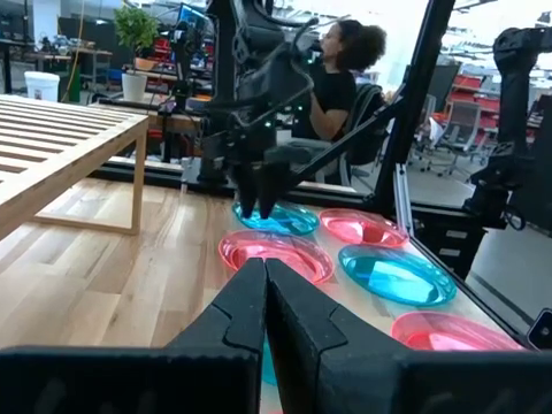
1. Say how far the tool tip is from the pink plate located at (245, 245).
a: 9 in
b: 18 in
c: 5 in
b
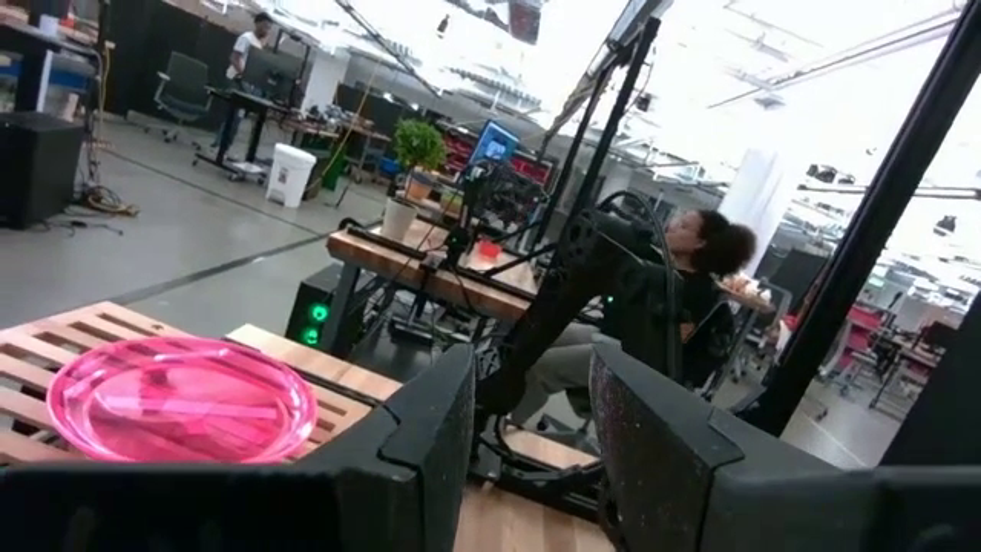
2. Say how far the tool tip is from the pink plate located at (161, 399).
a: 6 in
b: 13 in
b
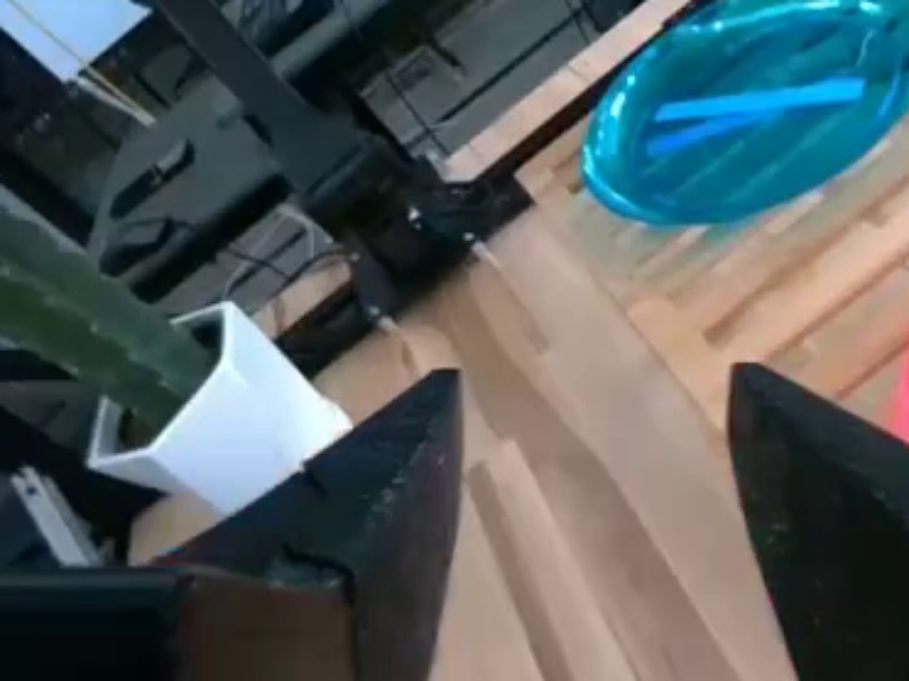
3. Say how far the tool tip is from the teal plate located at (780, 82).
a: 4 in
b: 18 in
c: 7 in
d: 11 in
d
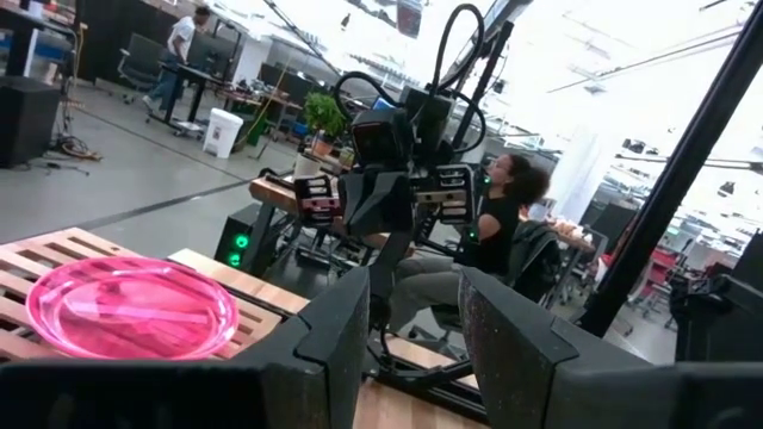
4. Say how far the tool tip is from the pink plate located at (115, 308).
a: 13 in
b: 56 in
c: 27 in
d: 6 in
a
